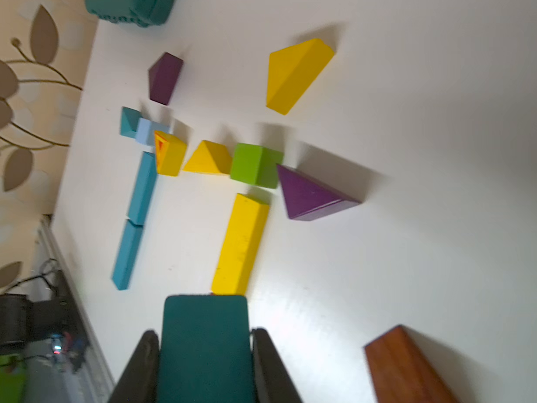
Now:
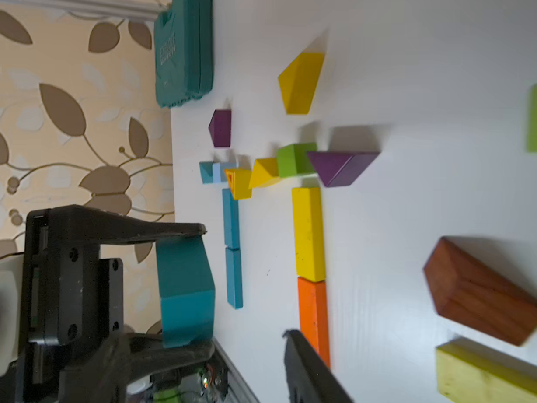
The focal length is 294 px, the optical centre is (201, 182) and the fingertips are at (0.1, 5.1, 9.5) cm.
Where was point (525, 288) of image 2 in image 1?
out of view
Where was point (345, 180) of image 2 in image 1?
[311, 217]
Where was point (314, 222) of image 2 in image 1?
[251, 243]
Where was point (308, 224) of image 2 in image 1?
[244, 243]
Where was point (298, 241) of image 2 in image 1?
[225, 256]
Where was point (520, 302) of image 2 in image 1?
out of view
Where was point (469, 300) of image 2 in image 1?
out of view
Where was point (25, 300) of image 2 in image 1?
out of view
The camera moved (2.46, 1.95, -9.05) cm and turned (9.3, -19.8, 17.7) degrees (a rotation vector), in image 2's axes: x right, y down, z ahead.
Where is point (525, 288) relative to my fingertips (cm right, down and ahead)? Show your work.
Match in image 1: out of view, so can't triangulate
Depth by eye ≈ 16.4 cm
Right of the camera ≈ 18.1 cm
Down from the camera ≈ 5.6 cm
From the fingertips = (right, down, depth) - fingertips = (18.1, 5.6, 16.4) - (0.1, 5.1, 9.5) = (18.0, 0.5, 6.9) cm
If I closed now, would that point be between the fingertips? no
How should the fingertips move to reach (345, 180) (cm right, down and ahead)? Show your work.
Match in image 1: (311, 217)
Lens distortion: small
With the camera's turn undone = (311, 217) rotated by (-9.3, 19.8, -17.7) degrees = (471, 217)
Parallax in x = 471 - 345 = 126 px
Pixels from centre = 471 - 201 = 270 px
Depth = (focal length × move right - pixels from centre × move ahead) / parallax = (294 × 2.46 - 270 × (-9.05)) / 126 = (723.24 - (-2443.5)) / 126 = 3166.74 / 126 = 25.1 cm
Right of the camera = (x - centre x) × depth / focal length = (345 - 201) × 25.1 / 294 = 12.3 cm
Down from the camera = (y - centre y) × depth / focal length = (180 - 182) × 25.1 / 294 = -0.2 cm
From the fingertips = (right, down, depth) - fingertips = (12.3, -0.2, 25.1) - (0.1, 5.1, 9.5) = (12.2, -5.3, 15.6) cm
If I closed now, would that point be between the fingertips? no
